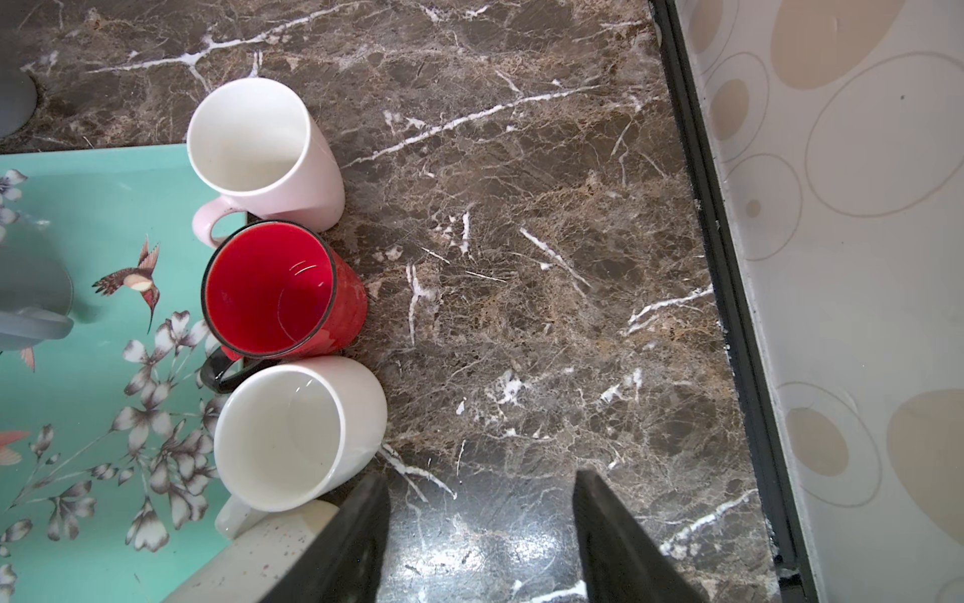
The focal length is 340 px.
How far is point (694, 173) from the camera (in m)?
0.359
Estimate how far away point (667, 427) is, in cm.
30.1
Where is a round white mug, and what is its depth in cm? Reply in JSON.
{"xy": [259, 154], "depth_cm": 26.1}
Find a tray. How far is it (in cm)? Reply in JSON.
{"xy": [108, 513], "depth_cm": 27.0}
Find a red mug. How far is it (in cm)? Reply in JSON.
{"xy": [282, 294], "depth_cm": 28.7}
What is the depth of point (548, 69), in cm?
36.0
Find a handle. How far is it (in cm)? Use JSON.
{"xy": [219, 208], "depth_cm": 23.0}
